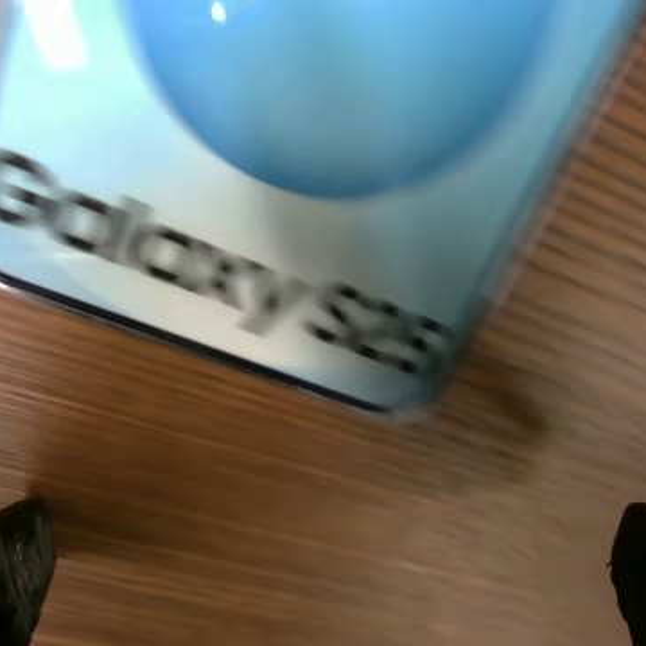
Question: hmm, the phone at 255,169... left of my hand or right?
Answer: left

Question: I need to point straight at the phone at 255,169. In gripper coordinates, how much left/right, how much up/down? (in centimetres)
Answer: left: 1.1 and up: 5.6

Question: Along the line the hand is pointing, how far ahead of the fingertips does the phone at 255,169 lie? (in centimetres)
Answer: 1.0

